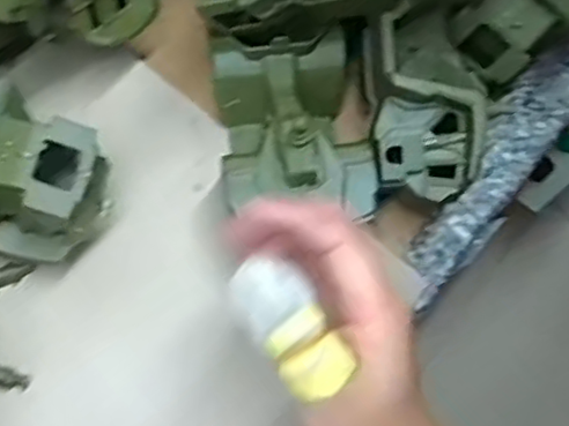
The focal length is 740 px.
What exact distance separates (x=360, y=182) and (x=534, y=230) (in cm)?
107.8

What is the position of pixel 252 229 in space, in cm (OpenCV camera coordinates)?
(-1.4, 0.7, 30.4)

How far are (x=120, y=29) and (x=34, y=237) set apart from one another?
0.443 ft

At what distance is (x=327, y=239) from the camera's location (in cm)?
30.4

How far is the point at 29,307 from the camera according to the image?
15.13 inches

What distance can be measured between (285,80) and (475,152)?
0.111 metres

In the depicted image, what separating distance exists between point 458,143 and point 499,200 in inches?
3.36

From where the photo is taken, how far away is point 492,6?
1.439ft

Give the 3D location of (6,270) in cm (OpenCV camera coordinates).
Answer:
(-15.3, 3.2, 38.9)

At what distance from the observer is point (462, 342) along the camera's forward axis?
1340 millimetres

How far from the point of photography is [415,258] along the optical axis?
45.4 cm

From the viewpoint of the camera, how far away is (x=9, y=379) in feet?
1.205

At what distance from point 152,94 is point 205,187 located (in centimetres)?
6.9

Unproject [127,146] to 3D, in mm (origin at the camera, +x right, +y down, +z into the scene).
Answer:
(-96, -40, 443)

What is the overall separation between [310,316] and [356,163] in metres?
0.128

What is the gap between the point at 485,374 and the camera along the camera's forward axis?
1348 mm

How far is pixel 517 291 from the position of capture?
1.364 m

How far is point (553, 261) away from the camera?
137.5cm
